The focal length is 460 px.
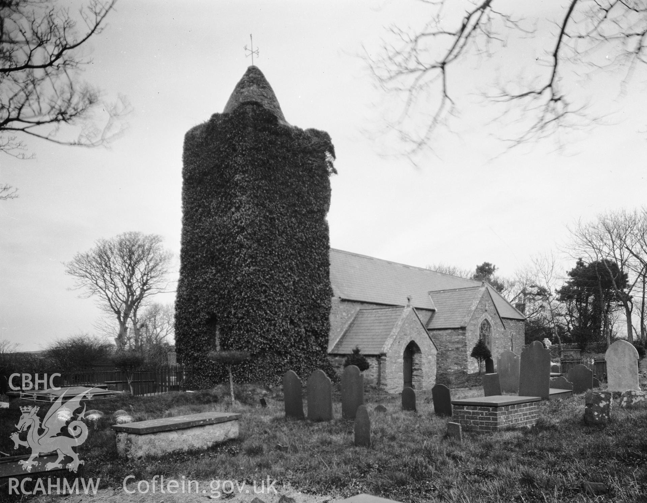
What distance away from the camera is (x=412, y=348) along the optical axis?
21.5 m

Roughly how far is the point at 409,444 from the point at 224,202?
13.9 m

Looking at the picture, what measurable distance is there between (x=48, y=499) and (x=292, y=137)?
1660 centimetres

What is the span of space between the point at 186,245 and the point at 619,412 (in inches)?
660

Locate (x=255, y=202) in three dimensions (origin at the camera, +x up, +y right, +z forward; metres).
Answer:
(1.95, -2.68, 18.27)

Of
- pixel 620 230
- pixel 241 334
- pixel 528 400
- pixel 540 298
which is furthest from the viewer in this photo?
pixel 540 298

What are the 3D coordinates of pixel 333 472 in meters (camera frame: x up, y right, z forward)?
(-2.84, 0.13, 5.94)

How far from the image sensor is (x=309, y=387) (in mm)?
10844

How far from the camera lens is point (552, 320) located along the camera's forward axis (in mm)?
39906

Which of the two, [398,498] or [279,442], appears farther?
[279,442]

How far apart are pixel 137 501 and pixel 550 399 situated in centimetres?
970

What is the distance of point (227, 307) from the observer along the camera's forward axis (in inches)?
722

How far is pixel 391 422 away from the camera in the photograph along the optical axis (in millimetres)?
9500

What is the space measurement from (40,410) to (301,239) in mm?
11366

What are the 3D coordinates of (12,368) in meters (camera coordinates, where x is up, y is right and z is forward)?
(-4.17, -11.11, 16.53)

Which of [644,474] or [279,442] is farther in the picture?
[279,442]

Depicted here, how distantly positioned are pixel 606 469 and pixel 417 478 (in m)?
2.12

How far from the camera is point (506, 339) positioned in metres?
28.1

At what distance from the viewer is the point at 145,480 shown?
6.05m

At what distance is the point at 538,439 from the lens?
708 centimetres

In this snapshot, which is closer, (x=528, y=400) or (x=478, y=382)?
(x=528, y=400)

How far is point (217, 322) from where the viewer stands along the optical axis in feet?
61.9

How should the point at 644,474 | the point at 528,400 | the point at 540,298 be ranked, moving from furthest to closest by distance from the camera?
the point at 540,298
the point at 528,400
the point at 644,474
